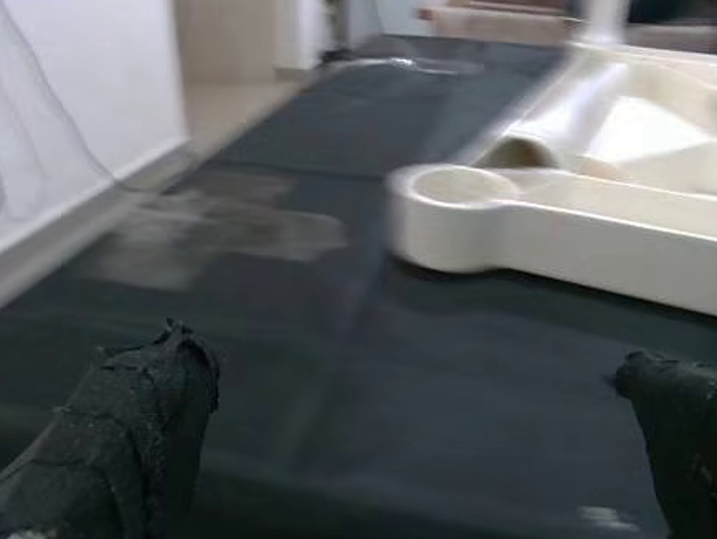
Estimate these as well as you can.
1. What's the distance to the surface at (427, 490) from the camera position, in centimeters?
20.1 cm
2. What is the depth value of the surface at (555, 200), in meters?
0.316 m
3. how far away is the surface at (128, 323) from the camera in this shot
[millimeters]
278 mm
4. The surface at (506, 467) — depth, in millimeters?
209 mm
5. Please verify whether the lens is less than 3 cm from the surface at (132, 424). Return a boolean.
false
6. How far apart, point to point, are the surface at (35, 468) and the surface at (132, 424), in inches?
0.4 in
